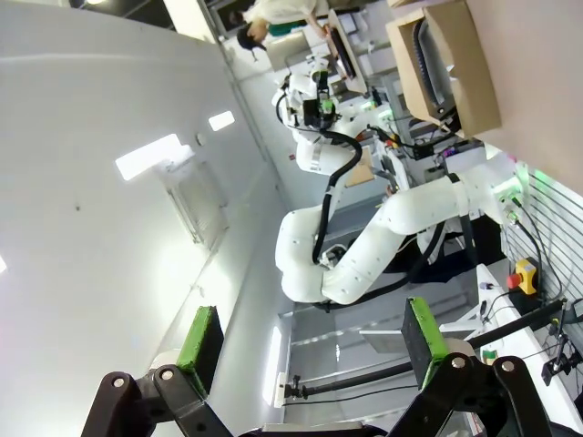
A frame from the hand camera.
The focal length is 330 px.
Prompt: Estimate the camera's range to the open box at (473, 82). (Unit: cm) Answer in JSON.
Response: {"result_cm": 46.8}

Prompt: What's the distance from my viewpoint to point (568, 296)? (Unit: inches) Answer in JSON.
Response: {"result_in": 23.4}

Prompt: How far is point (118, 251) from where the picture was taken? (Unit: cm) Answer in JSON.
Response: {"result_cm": 202.5}

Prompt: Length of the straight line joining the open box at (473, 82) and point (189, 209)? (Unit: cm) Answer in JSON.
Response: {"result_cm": 274.2}

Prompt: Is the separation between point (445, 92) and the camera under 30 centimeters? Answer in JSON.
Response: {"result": false}

